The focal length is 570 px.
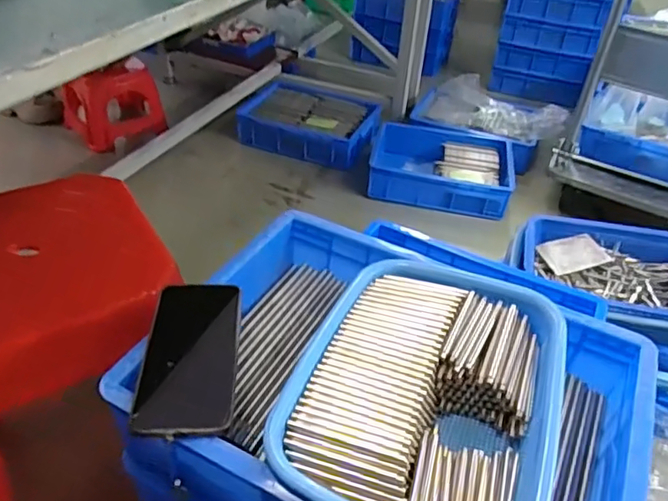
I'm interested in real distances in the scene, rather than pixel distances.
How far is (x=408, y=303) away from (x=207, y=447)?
242mm

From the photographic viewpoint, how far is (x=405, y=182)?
5.242 ft

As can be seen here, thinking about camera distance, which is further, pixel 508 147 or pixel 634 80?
pixel 508 147

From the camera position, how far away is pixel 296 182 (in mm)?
1698

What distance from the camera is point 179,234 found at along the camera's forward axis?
1536 mm

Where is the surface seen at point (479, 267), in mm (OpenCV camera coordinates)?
(247, 28, 959)

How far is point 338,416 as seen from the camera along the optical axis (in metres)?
0.458

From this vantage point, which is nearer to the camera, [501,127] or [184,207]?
[184,207]

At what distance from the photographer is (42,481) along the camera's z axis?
2.656ft

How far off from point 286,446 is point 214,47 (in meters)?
1.925

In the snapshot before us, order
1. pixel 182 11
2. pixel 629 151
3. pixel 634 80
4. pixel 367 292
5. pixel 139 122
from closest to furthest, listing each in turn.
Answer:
pixel 182 11, pixel 367 292, pixel 634 80, pixel 629 151, pixel 139 122

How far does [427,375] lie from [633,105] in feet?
4.257

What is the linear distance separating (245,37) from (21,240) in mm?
1602

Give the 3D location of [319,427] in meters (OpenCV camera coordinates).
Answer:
(-0.012, 0.140, 0.448)

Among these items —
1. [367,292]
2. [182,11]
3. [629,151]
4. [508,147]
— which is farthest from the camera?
[508,147]

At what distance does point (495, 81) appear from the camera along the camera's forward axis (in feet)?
7.387

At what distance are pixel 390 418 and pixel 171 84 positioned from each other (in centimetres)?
199.7

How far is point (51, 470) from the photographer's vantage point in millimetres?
816

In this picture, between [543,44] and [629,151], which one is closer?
[629,151]

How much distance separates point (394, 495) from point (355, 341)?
141mm

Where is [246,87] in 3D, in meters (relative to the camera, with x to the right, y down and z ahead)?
(-0.306, -0.571, 1.990)

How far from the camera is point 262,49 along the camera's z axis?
2.106 metres

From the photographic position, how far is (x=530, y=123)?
1780 millimetres
